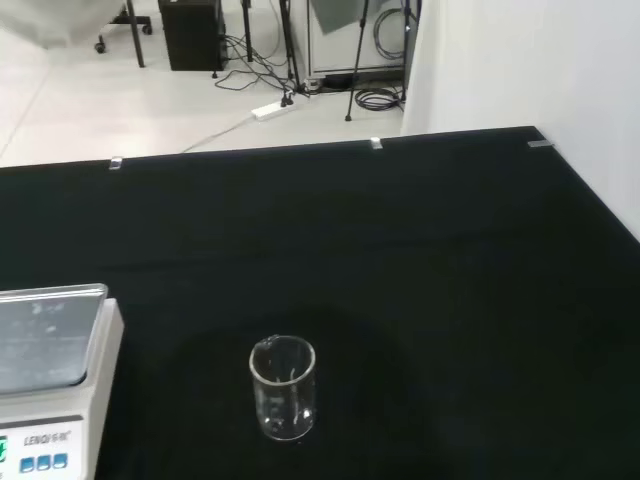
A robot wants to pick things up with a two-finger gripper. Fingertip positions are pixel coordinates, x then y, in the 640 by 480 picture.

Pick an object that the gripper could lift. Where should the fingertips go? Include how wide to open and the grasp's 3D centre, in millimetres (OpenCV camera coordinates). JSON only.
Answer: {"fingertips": [[241, 380], [324, 372]], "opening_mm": 87, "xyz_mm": [-42, 144, 646]}

